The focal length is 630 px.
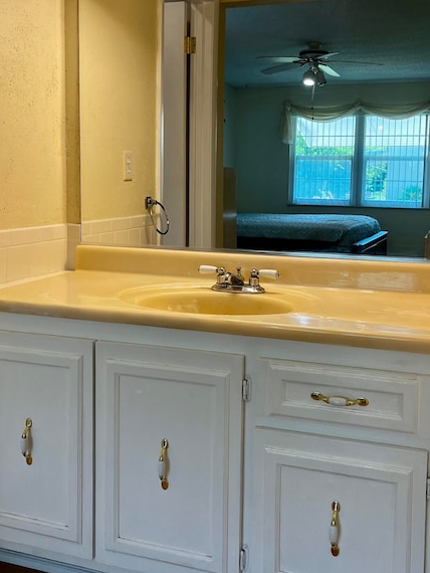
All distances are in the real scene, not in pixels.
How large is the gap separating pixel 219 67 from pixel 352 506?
1.29 metres

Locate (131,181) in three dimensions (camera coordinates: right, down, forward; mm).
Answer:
(-279, -350, 2089)

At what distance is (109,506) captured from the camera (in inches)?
63.8

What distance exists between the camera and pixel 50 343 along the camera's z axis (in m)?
1.63

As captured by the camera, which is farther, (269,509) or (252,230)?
(252,230)

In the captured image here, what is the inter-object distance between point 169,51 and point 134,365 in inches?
40.8

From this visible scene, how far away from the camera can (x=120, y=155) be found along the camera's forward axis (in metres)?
2.10

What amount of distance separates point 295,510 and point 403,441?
0.96ft

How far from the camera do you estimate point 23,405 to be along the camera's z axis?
1677 millimetres

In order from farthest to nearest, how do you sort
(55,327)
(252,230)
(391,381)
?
(252,230)
(55,327)
(391,381)

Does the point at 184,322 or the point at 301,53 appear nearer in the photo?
the point at 184,322

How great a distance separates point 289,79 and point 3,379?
1.14 meters

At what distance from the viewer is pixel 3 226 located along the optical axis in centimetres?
187

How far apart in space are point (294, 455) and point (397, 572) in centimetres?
31

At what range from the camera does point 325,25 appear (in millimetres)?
1778

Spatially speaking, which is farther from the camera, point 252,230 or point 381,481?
point 252,230

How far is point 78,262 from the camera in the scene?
2150mm

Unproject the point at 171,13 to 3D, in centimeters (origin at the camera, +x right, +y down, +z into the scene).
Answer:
(-14, -87, 196)

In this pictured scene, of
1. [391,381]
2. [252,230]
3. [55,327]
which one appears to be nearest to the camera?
[391,381]

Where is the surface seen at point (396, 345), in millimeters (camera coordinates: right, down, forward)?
(373, 120, 1318)

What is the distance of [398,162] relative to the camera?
5.77ft

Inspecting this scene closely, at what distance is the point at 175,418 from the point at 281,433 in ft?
0.84

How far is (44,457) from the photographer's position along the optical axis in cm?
168
